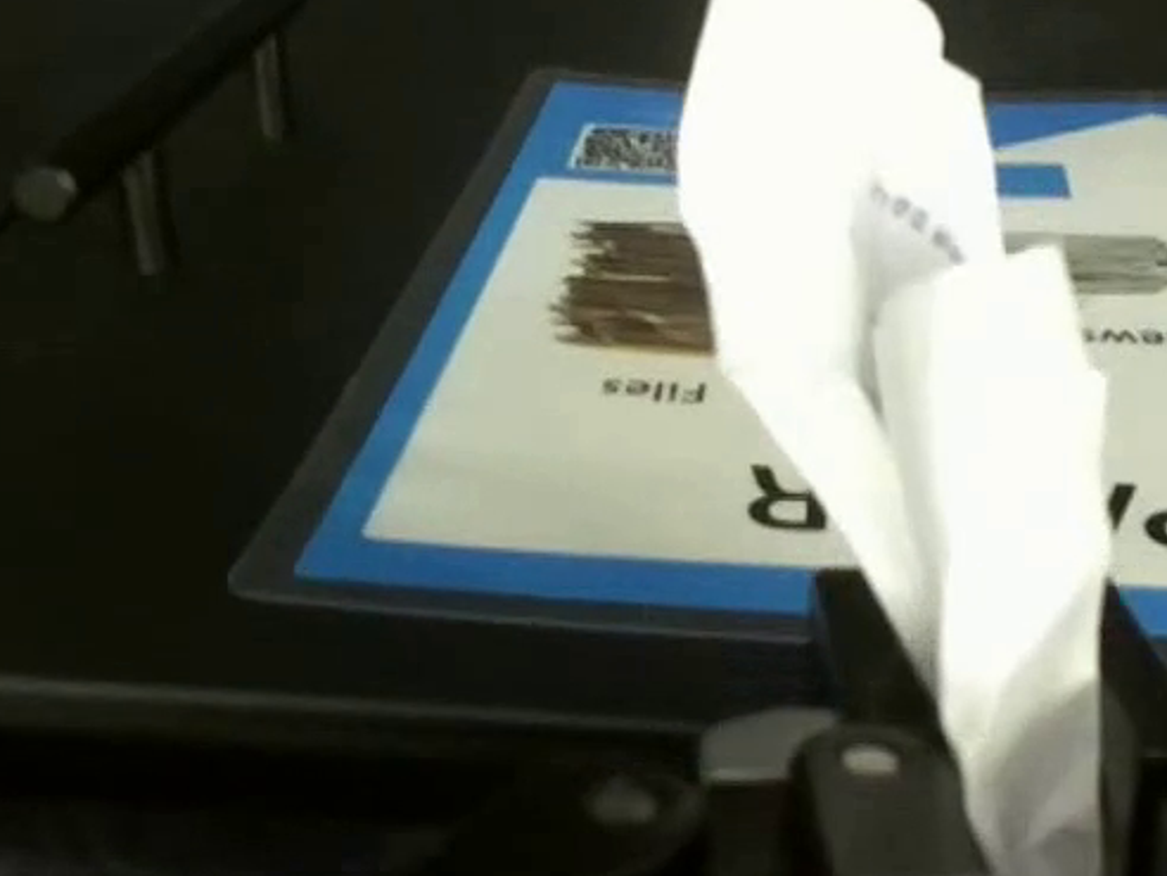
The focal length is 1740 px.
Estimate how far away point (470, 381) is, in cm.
29.8
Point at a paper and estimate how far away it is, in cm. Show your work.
Pixel: (978, 502)
Endpoints: (845, 536), (1103, 410)
Apparent size = √((1103 − 845)² + (536 − 410)²) = 287 px
Physical size ≈ 2.4 cm
Depth = focal length × physical size / apparent size = 1740 × 2.4 / 287 = 14.6 cm
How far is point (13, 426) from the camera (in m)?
0.285
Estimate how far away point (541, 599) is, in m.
0.241
